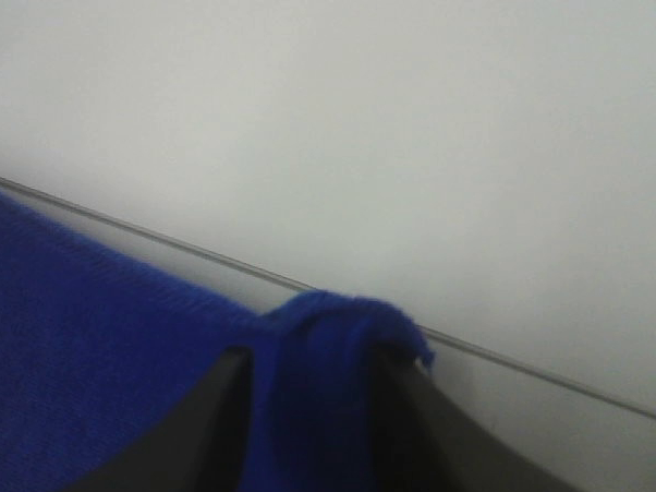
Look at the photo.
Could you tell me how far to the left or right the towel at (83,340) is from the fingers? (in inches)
2.8 in to the left
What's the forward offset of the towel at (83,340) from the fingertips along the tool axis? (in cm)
5.4 cm
